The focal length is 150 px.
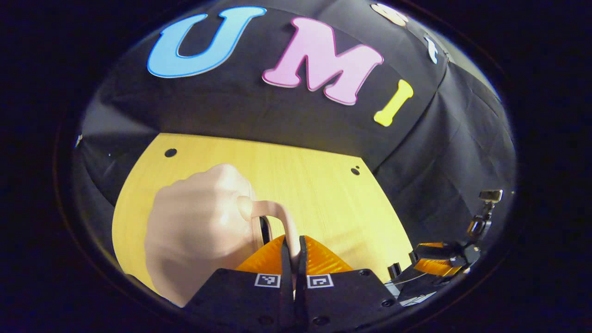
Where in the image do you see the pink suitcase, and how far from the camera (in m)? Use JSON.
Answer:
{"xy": [199, 231], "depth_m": 0.113}

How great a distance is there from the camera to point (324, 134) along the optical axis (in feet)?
1.891

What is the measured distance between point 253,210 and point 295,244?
0.233ft

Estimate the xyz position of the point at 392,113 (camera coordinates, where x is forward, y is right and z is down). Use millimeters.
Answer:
(504, 398, -271)

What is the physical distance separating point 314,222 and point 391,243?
1.075 feet

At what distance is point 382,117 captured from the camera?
0.522 m

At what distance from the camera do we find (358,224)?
0.433m

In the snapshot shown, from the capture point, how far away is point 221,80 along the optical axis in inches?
12.48

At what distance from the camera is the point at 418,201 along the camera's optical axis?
62.0 centimetres

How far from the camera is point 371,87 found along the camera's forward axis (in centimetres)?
40.8

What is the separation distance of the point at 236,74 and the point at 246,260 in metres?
0.467

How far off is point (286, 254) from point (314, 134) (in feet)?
1.724

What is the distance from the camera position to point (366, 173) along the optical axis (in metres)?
0.662

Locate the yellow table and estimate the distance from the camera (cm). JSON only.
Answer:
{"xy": [323, 194], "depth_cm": 48.1}

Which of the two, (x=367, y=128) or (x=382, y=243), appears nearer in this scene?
(x=382, y=243)

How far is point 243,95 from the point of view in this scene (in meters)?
0.383

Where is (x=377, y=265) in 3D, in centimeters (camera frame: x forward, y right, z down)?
(32.5, 24.5, 34.0)
